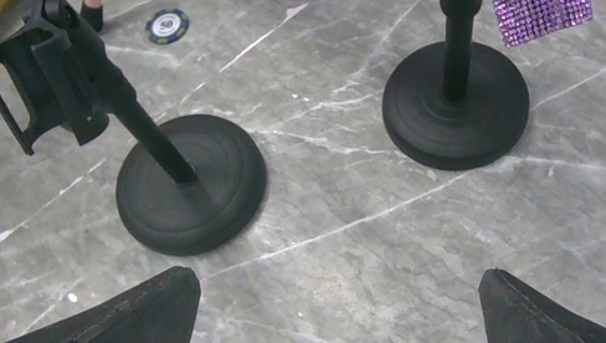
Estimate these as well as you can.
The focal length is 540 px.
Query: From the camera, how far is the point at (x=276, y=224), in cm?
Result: roughly 39.6 cm
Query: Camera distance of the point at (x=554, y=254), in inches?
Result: roughly 13.4 in
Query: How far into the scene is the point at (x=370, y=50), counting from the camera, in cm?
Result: roughly 45.3 cm
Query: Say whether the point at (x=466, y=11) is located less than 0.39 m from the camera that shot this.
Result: yep
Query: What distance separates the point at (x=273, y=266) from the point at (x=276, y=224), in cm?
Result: roughly 3.2 cm
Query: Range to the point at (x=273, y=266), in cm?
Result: roughly 38.1 cm
